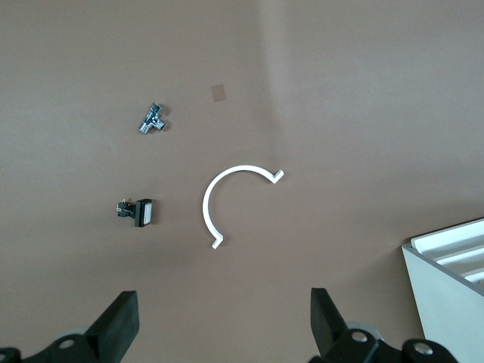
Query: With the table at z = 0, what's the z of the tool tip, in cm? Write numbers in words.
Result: forty-one centimetres
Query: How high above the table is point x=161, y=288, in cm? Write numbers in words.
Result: zero centimetres
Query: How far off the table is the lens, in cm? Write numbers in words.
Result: fifty-seven centimetres
